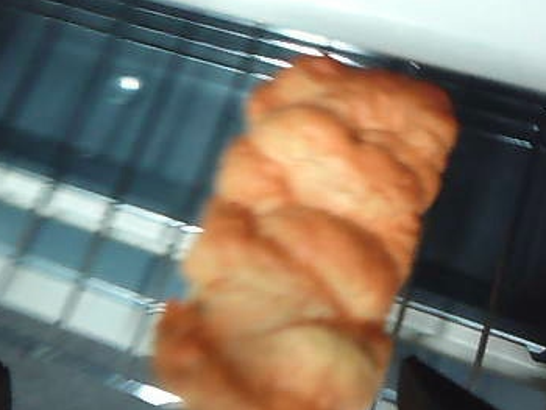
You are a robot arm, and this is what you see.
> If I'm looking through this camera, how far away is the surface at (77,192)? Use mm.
262 millimetres
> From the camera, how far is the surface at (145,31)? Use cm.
31 centimetres
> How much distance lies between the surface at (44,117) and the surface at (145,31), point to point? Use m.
0.06 metres
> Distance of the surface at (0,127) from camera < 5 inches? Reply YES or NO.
NO
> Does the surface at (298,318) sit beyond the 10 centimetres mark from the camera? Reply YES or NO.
YES
